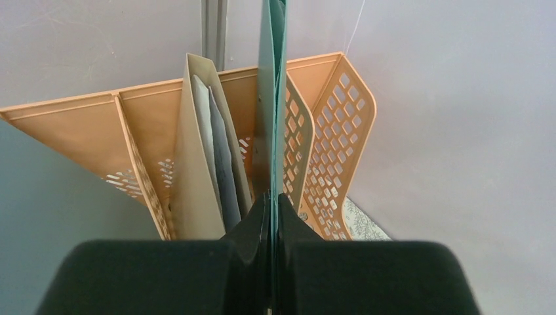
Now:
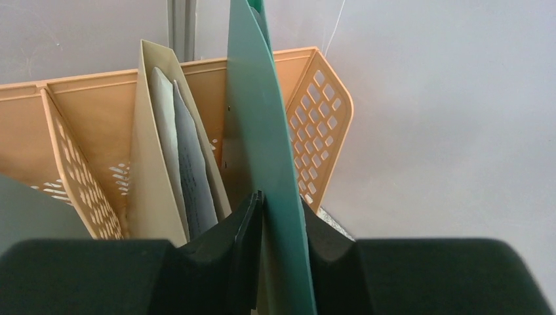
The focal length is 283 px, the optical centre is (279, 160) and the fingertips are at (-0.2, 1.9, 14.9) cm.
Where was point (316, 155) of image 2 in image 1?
[341, 152]
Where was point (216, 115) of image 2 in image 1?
[249, 116]
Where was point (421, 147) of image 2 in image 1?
[442, 139]
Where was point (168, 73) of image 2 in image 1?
[207, 81]
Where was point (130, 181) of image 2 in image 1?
[174, 175]
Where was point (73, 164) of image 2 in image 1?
[135, 159]
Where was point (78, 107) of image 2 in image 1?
[138, 110]
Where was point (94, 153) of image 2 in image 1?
[147, 150]
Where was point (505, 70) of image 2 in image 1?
[517, 65]
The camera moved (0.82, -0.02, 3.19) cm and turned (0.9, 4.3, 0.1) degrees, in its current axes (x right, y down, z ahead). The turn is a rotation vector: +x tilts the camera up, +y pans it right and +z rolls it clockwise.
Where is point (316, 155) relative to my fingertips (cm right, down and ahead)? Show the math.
In image 1: (341, 152)
Lens distortion: small
Without the rotation = (341, 152) rotated by (-0.9, -4.3, -0.1) degrees = (319, 156)
Parallax in x = 319 - 316 = 3 px, too small to triangulate
Depth: about 34.8 cm
Right of the camera = (x - centre x) * depth / focal length = (316 - 279) * 34.8 / 283 = 4.5 cm
Down from the camera = (y - centre y) * depth / focal length = (155 - 160) * 34.8 / 283 = -0.6 cm
Offset = (right, down, depth) - fingertips = (4.5, -0.6, 34.8) - (-0.2, 1.9, 14.9) = (4.7, -2.5, 19.9) cm
Would the fingertips close on that exact spot? no
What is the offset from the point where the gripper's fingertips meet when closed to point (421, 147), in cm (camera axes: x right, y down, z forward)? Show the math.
In image 1: (442, 139)
Lens distortion: small
Without the rotation = (442, 139) rotated by (-0.9, -4.3, -0.1) degrees = (415, 144)
Parallax in x = 415 - 421 = -6 px, too small to triangulate
Depth: about 32.0 cm
Right of the camera: about 16.3 cm
Down from the camera: about -1.4 cm
Offset = (right, down, depth) - fingertips = (16.3, -1.4, 32.0) - (-0.2, 1.9, 14.9) = (16.5, -3.3, 17.1) cm
Would the fingertips close on that exact spot? no
